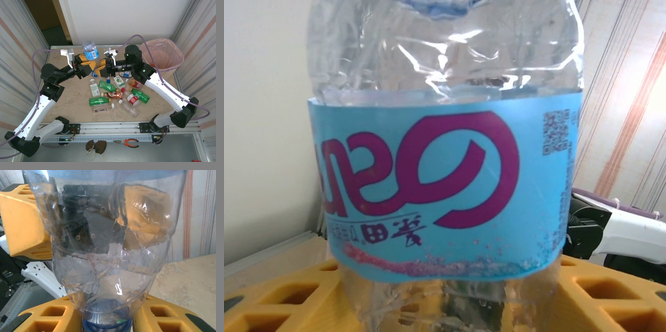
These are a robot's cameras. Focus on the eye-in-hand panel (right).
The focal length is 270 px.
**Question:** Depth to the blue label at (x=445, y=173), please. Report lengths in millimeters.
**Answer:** 52 millimetres

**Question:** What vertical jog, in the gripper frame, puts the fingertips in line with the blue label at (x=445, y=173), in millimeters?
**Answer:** up: 47 millimetres

